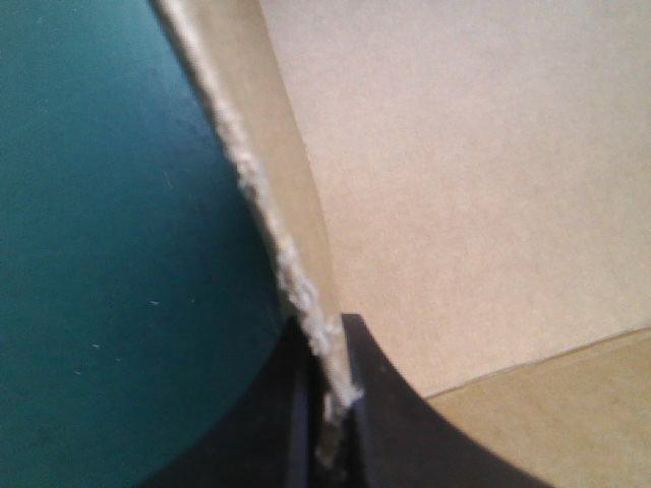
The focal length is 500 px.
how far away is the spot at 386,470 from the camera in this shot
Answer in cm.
About 6.1 cm.

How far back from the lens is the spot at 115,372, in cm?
About 21.5 cm from the camera.

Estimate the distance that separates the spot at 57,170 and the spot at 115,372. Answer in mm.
approx 88 mm

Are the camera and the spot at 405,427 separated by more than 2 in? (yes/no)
Yes

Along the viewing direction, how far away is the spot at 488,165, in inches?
Roughly 8.8 in.

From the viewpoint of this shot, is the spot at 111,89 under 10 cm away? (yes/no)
No

